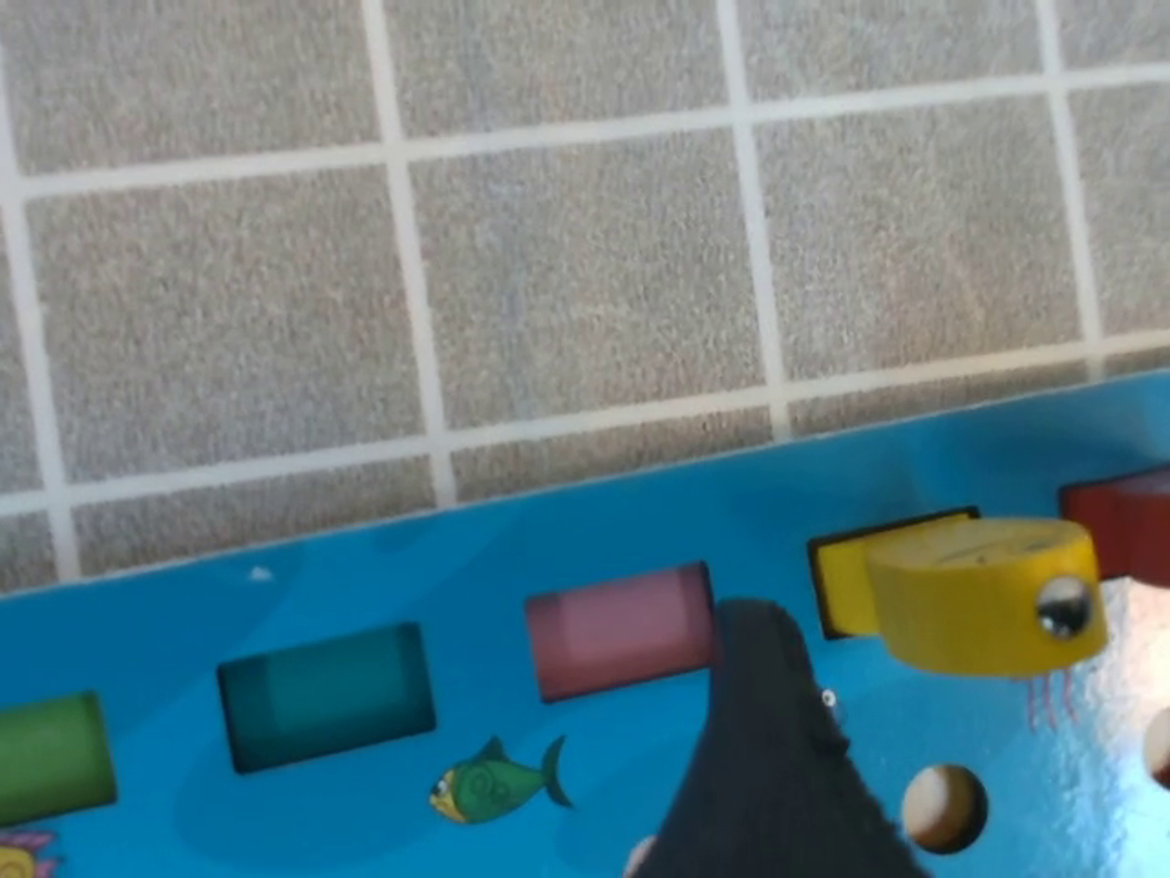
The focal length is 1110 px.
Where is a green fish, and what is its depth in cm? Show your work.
Pixel: (485, 787)
Edge pixels: (435, 785), (555, 772)
Apparent size = √((555 - 435)² + (785 - 772)²) = 121 px
Actual size ≈ 1.5 cm
Distance = focal length · actual size / apparent size = 1110 · 1.5 / 121 = 13.8 cm
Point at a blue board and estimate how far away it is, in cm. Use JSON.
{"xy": [143, 641], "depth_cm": 13.8}
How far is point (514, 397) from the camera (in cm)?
15.3
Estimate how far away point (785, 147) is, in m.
0.16
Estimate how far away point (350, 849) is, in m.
0.14
